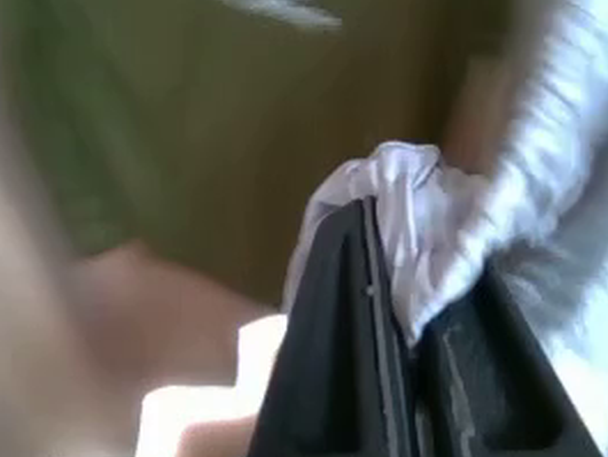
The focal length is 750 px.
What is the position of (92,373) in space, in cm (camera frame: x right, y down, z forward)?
(-23.9, 16.3, 83.5)

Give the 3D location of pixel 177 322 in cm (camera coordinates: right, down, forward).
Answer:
(-15.6, 11.6, 90.8)

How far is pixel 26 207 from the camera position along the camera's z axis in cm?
67.0

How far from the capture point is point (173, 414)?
106.4 centimetres

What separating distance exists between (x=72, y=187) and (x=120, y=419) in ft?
1.24

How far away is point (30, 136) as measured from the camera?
625mm

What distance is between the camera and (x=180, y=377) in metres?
1.01

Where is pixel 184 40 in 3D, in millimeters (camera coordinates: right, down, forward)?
(-79, -122, 494)

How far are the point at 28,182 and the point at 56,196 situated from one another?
2.7 cm

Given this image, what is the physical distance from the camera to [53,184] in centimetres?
66.5

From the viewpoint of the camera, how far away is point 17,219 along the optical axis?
66.1 centimetres

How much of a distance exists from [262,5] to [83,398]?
1.882 feet

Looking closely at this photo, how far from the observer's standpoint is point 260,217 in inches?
23.42

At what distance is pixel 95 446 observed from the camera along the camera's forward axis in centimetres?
93.9

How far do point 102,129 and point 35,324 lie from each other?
257mm

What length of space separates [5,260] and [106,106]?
0.651 ft

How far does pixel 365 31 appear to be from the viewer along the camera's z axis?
16.80 inches
